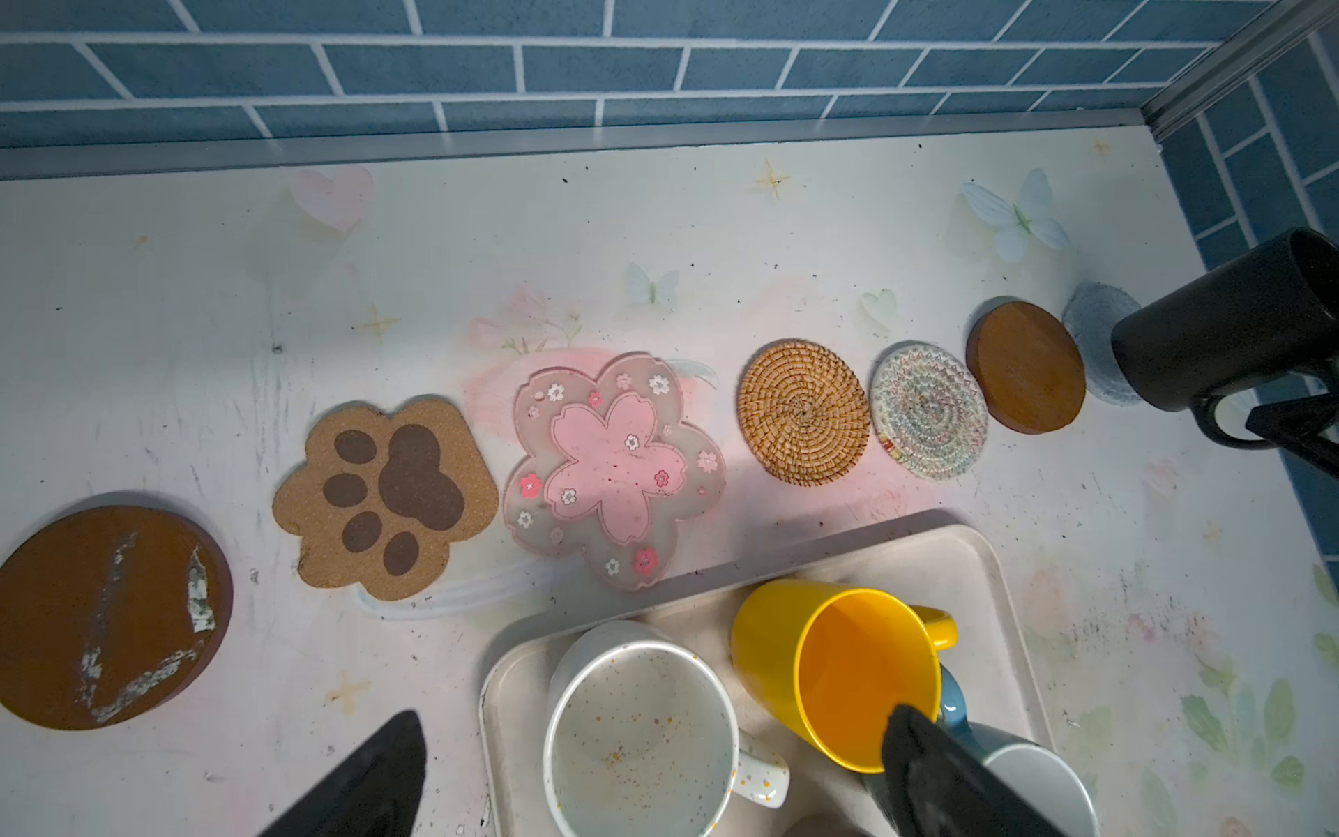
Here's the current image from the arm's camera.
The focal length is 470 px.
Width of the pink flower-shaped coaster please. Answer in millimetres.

147

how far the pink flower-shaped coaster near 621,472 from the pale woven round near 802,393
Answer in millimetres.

152

